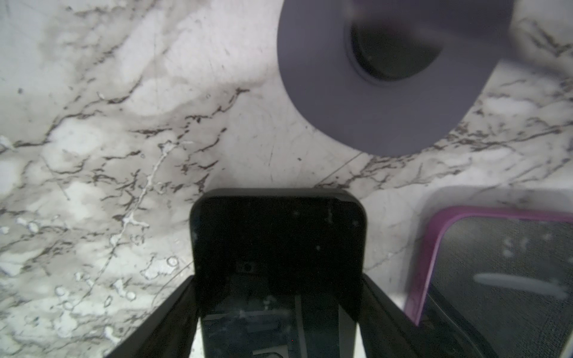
In camera terms, does the TCP go up or down to point at the black phone seen at (277, 242)? Up.
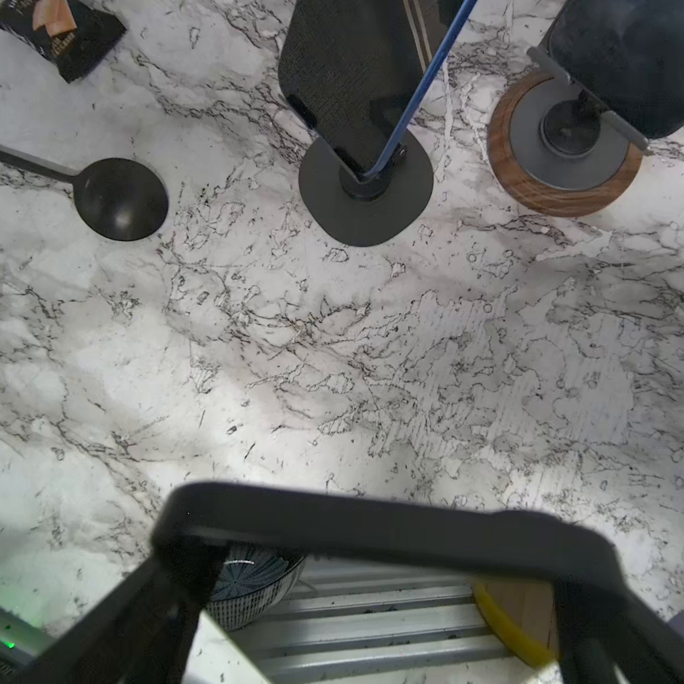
In camera terms, does the TCP go up or down to point at the blue-edged phone seen at (365, 51)? Up.
